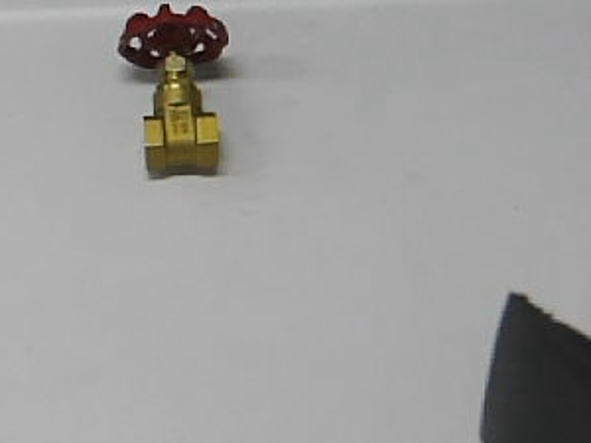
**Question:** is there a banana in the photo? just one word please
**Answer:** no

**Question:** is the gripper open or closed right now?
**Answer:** i can't tell for sure, since only one dark piece that looks like part of it is in view.

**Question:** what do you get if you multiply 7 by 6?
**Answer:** 7 times 6 is 42.

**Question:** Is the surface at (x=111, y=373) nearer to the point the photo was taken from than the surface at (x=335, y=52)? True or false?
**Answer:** True.

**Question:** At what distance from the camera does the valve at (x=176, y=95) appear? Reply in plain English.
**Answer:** Somewhere near 42.8 cm.

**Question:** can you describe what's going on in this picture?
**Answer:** a brass valve with a red handwheel is on a plain pale surface, toward the upper left. a dark, pointed shape, probably part of the gripper, pokes in at the lower right corner. the rest of the surface is mostly empty.

